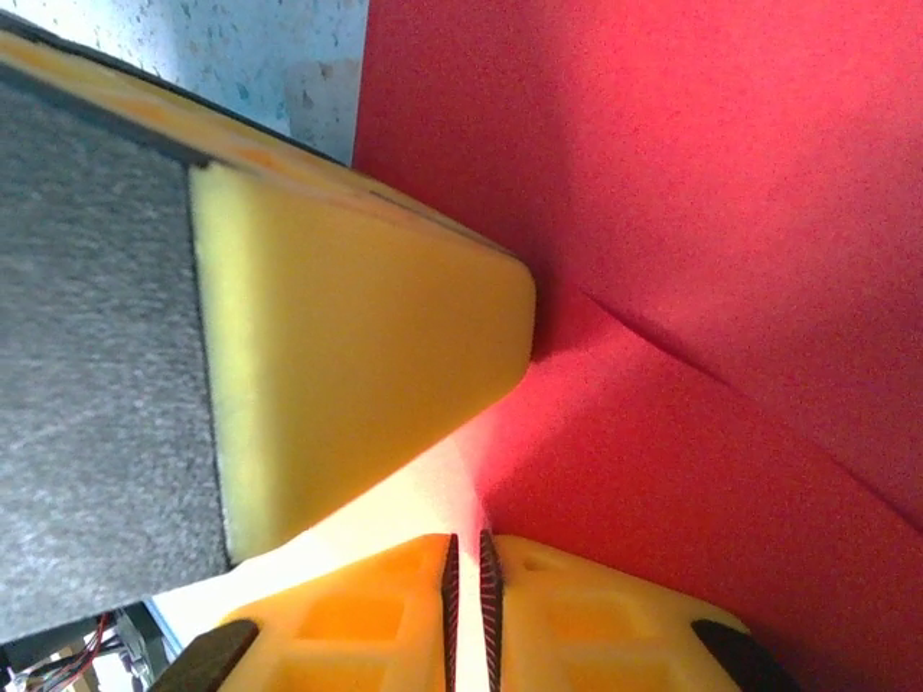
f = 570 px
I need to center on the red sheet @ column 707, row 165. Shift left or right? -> right
